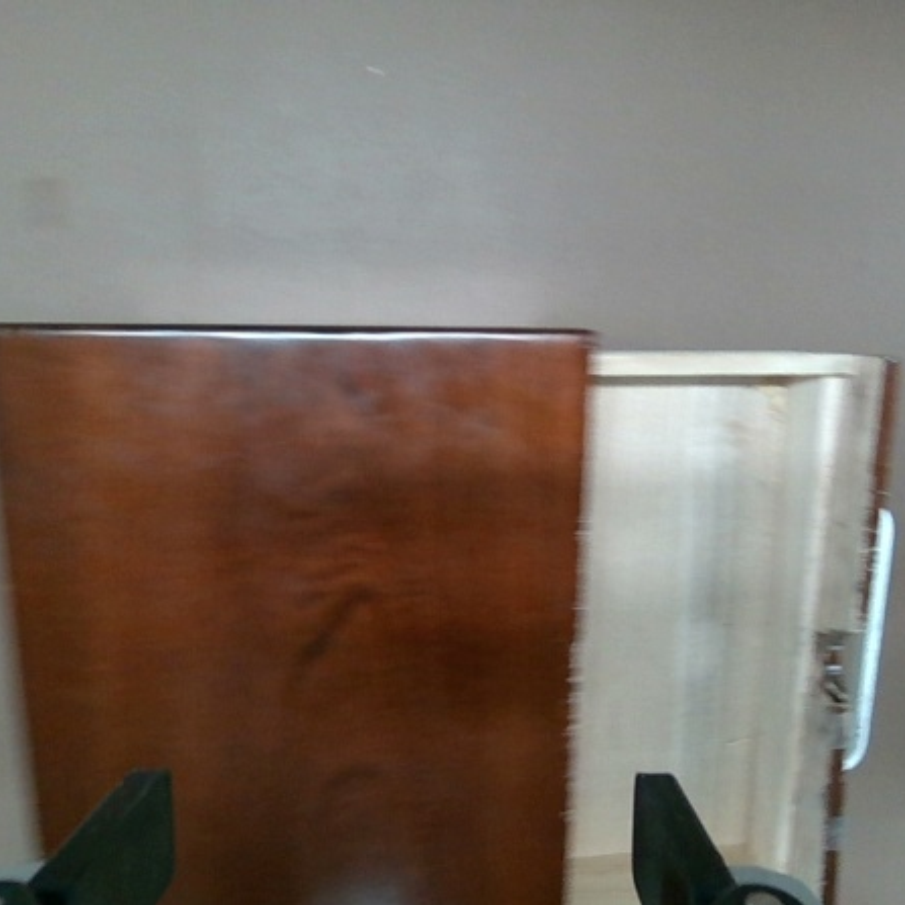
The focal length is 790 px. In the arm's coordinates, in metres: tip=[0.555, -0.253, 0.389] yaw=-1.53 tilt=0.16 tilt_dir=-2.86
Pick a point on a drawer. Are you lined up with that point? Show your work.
Drawer: pixel (709, 608)
Where the gripper would land: (413, 535)
Gap right in the image ≈ 0.170 m
Gap up in the image ≈ -0.078 m
Image right, in the arm's axes = (cos(yaw), sin(yaw)) = (cos(-1.53), sin(-1.53)) = (0.041, -0.999)
Image up, in the arm's axes = (-sin(yaw), cos(yaw)) = (0.999, 0.041)
Move = gap right · image right + gap up · image up = 0.170 · (0.041, -0.999) + (-0.078) · (0.999, 0.041) = (-0.071, -0.173) m
Goal = tip + move = (0.555, -0.253) + (-0.071, -0.173) = (0.484, -0.426) m
Length of the move = √((-0.071)² + (-0.173)²) = 0.187 m
Lined up (within 0.02 m)? 0.187 ≥ 0.02, so no
